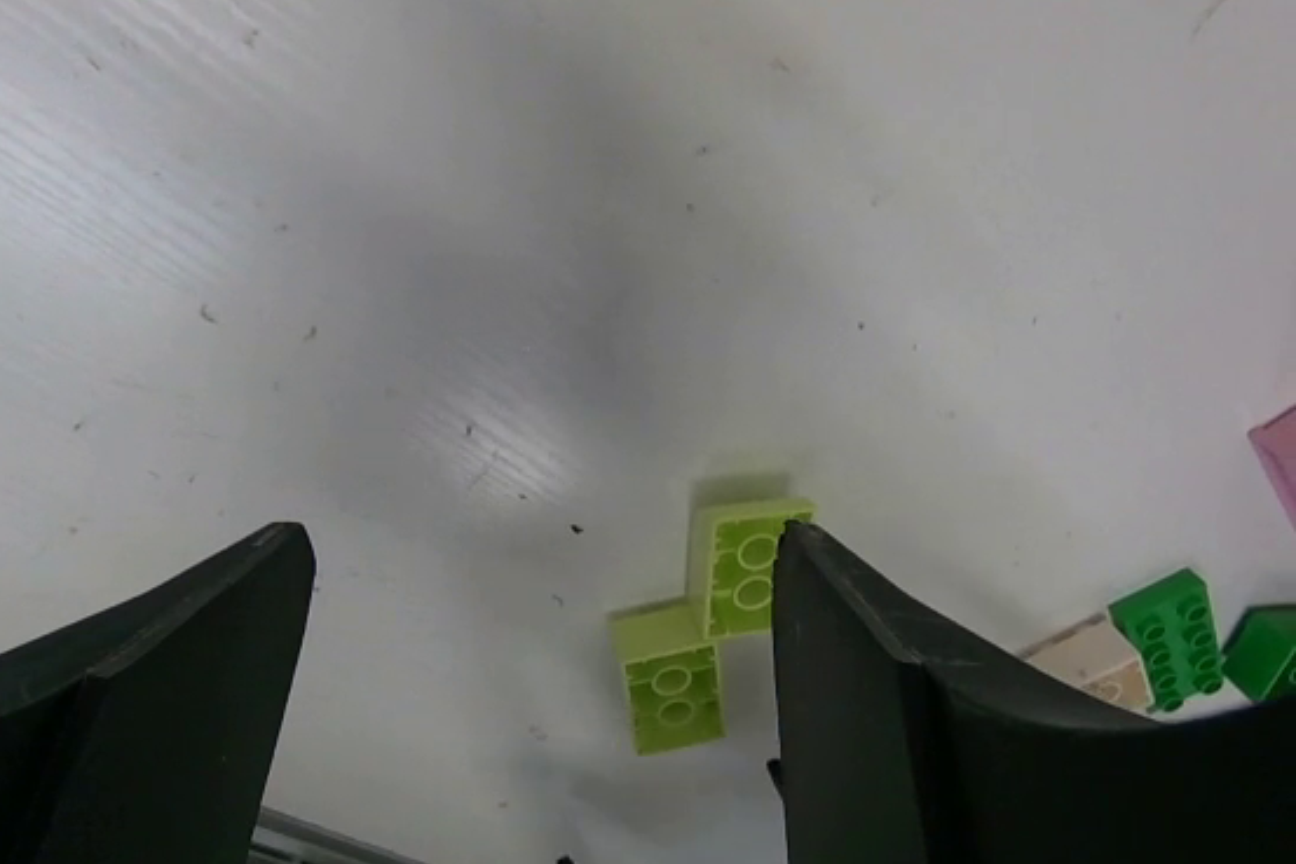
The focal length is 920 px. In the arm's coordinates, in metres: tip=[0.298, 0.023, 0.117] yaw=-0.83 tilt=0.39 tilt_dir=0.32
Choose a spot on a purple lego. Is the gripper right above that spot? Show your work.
Purple lego: pixel (1273, 439)
Spot straight below the gripper: (458, 305)
Error right in the picture ≈ 0.263 m
Error up in the picture ≈ -0.058 m
Picture right, in the arm's axes = (cos(yaw), sin(yaw)) = (cos(-0.83), sin(-0.83)) = (0.675, -0.738)
Picture up, in the arm's axes = (-sin(yaw), cos(yaw)) = (0.738, 0.675)
Move = error right × picture right + error up × picture up = 0.263 × (0.675, -0.738) + (-0.058) × (0.738, 0.675) = (0.135, -0.233) m
Goal = tip + move = (0.298, 0.023) + (0.135, -0.233) = (0.433, -0.210) m
Length of the move = √(0.135² + (-0.233)²) = 0.269 m
Lined up (within 0.02 m)? 0.269 ≥ 0.02, so no
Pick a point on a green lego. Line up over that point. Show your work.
Green lego: pixel (673, 682)
Spot straight below the gripper: (458, 305)
Error right in the picture ≈ 0.062 m
Error up in the picture ≈ -0.127 m
Picture right, in the arm's axes = (cos(yaw), sin(yaw)) = (cos(-0.83), sin(-0.83)) = (0.675, -0.738)
Picture up, in the arm's axes = (-sin(yaw), cos(yaw)) = (0.738, 0.675)
Move = error right × picture right + error up × picture up = 0.062 × (0.675, -0.738) + (-0.127) × (0.738, 0.675) = (-0.052, -0.131) m
Goal = tip + move = (0.298, 0.023) + (-0.052, -0.131) = (0.246, -0.108) m
Length of the move = √((-0.052)² + (-0.131)²) = 0.141 m
Lined up before the move (within 0.02 m)? 0.141 ≥ 0.02, so no
